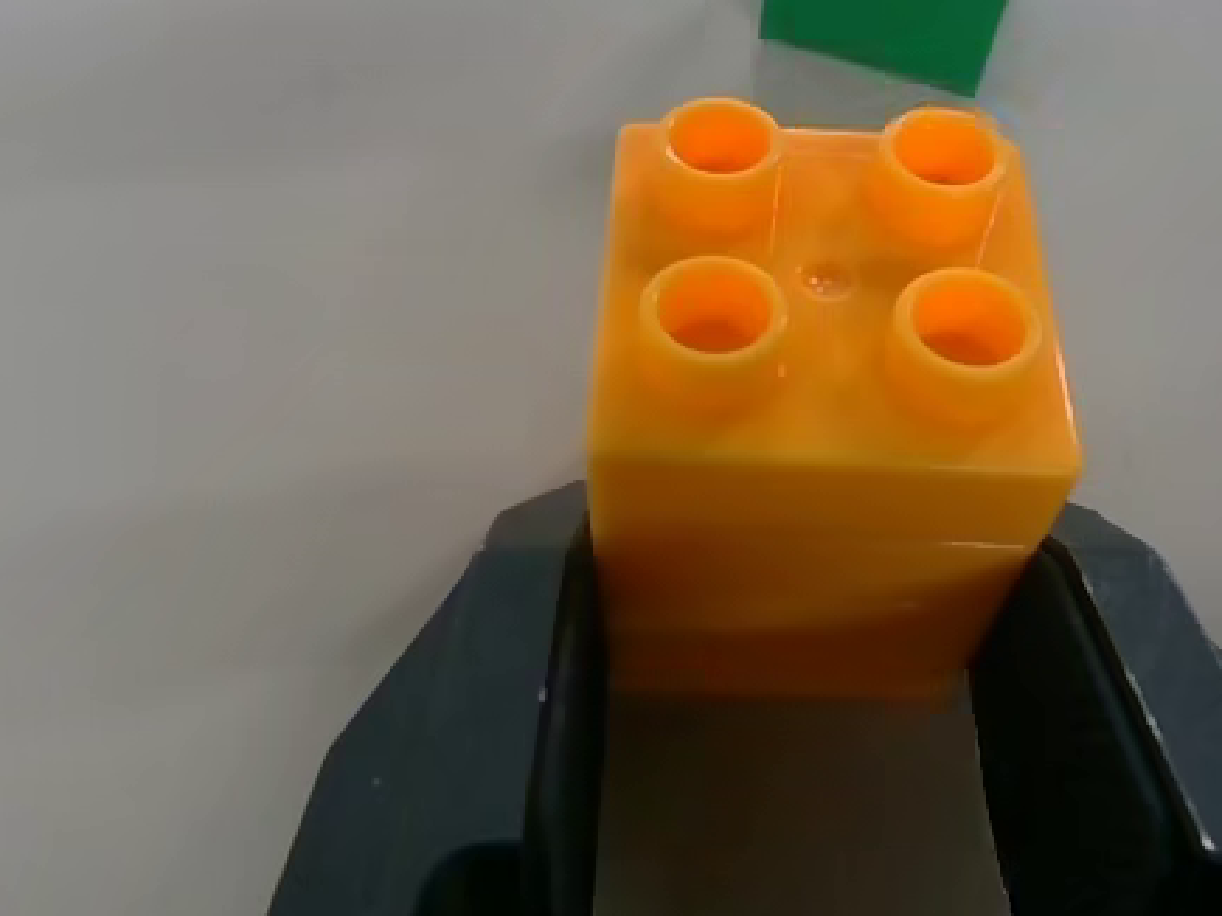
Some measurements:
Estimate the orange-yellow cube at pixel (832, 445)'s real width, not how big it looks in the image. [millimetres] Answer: 32 mm
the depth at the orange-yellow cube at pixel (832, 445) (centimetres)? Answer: Maybe 7.3 cm.
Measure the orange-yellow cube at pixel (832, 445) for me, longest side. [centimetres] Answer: Best guess, 4.5 cm.
